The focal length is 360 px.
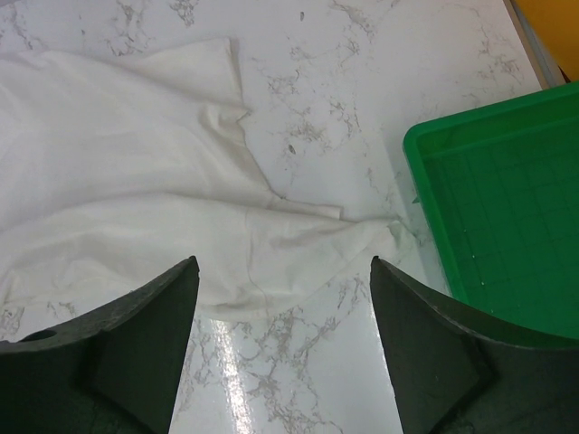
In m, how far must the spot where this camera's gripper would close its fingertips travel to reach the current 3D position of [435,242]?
0.21

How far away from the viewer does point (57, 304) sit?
1.366 ft

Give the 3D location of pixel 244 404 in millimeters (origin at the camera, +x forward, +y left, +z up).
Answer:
(365, 45, -194)

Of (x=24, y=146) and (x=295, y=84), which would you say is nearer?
(x=295, y=84)

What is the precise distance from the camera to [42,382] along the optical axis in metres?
0.06

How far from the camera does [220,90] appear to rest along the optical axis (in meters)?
0.43

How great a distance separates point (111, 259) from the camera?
41.5cm

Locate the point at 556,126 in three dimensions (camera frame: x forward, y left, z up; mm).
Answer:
(363, -280, 95)

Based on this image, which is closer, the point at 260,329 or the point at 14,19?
the point at 260,329

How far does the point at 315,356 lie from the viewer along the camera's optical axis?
1.189 feet

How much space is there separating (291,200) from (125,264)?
0.685 feet

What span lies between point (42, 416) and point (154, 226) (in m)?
0.38

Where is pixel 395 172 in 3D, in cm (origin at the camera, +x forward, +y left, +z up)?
(38.4, -11.8, 5.0)

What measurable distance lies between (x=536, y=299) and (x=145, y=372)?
375 mm

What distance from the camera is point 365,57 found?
414 millimetres

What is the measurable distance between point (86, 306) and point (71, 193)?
0.14m

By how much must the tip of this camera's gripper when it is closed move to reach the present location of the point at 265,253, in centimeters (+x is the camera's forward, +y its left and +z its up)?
(23.9, 2.2, -1.8)

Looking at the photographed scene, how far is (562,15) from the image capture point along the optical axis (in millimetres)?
371

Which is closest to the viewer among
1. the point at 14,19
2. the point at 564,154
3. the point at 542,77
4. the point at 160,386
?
the point at 160,386

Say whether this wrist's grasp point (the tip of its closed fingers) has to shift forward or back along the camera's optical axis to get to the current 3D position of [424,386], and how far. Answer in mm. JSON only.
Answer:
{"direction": "back", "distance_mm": 57}

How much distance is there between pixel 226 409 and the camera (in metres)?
0.37

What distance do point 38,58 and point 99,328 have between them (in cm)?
56.8

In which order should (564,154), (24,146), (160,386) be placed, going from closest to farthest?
(160,386)
(564,154)
(24,146)

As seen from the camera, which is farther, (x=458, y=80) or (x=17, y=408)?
(x=458, y=80)

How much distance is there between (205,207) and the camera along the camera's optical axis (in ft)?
1.34

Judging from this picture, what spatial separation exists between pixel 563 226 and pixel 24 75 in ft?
2.25

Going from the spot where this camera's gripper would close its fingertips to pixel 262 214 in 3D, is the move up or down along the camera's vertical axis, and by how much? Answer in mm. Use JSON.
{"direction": "up", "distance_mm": 24}
